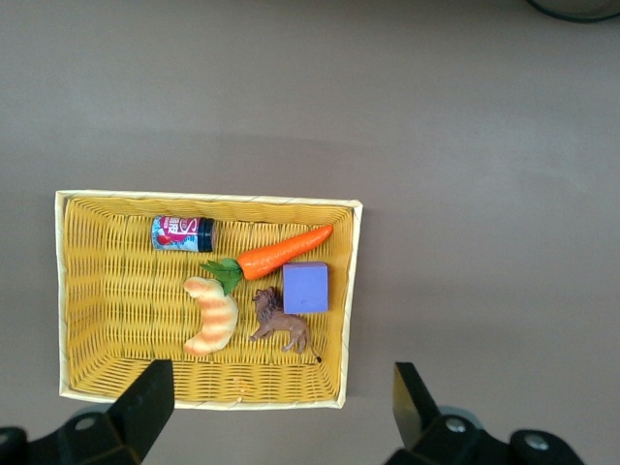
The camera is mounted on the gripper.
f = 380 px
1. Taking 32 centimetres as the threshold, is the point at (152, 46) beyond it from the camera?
yes
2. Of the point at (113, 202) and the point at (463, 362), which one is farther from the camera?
the point at (463, 362)
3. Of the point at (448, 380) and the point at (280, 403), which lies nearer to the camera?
the point at (280, 403)
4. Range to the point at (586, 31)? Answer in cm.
55.1 centimetres
